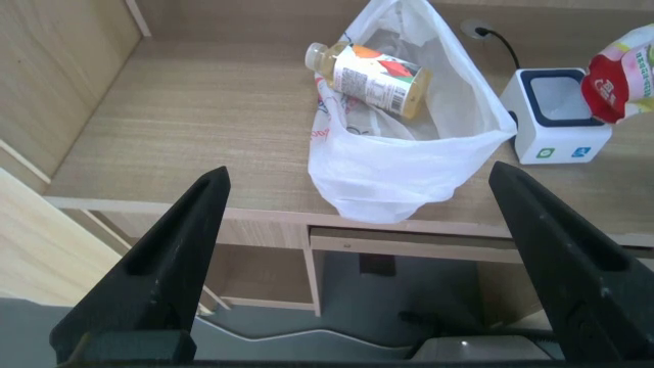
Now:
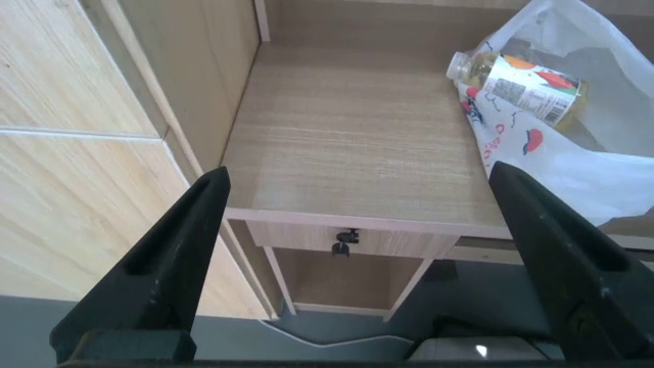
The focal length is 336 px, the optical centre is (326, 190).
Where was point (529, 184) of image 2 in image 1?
on the gripper
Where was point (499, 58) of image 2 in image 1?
[347, 48]
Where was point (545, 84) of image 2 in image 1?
[385, 72]
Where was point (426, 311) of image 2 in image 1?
[361, 305]
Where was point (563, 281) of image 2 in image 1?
on the gripper
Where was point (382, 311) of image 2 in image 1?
[309, 305]
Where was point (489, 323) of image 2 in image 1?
[423, 317]
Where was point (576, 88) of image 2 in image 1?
[413, 76]
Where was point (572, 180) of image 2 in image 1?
[353, 164]
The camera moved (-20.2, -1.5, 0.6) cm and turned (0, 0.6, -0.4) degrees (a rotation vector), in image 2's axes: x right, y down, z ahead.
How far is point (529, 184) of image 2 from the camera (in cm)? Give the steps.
In image 1: it moves with the camera, so can't triangulate
Depth by eye ≈ 11.1 cm
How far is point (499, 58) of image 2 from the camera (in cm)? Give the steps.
In image 1: (347, 48)
Lens distortion: small
Corrected for the turn = (347, 48) rotated by (0, -0.6, 0.4) degrees = (344, 48)
Disparity in x = 344 - 499 = -155 px
Pixels from centre = 344 - 326 = 18 px
Depth = (focal length × move right - pixels from centre × move ahead) / disparity = (336 × (-20.2) - 18 × 0.6) / (-155) = (-6787.2 - 10.8) / (-155) = -6798 / (-155) = 43.9 cm
